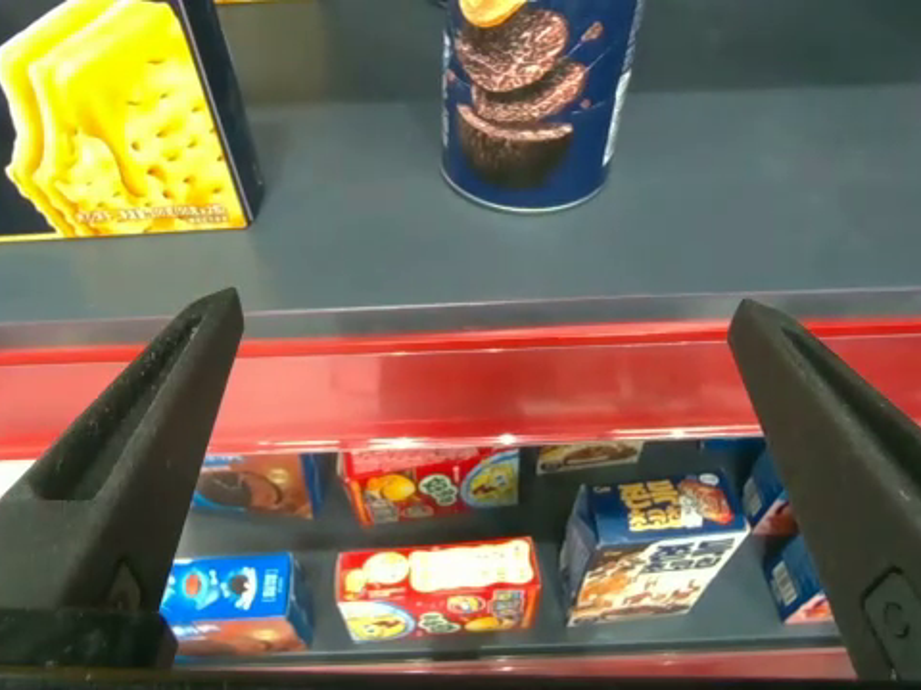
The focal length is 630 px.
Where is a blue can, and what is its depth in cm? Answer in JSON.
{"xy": [540, 54], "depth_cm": 19.7}
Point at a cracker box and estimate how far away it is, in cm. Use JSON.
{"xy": [449, 587], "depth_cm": 41.2}
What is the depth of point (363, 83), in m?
0.299
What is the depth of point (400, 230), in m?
0.235
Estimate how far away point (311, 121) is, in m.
0.280
